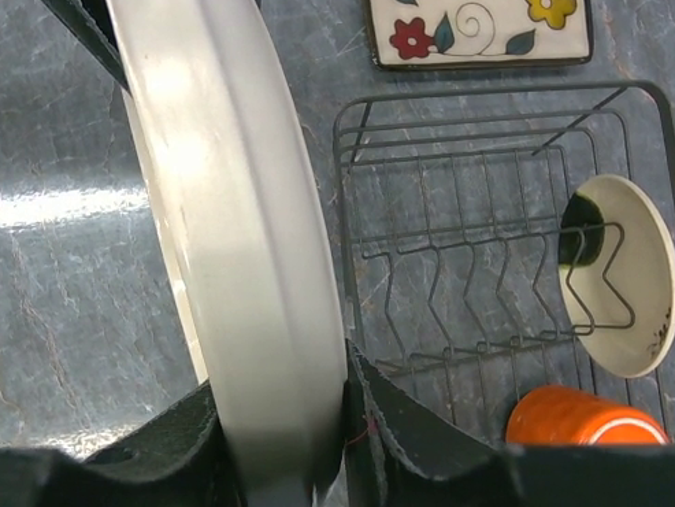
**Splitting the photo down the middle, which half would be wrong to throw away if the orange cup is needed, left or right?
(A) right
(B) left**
A

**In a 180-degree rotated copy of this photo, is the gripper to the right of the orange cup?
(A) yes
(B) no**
A

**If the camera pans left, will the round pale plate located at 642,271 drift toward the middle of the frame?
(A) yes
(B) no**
B

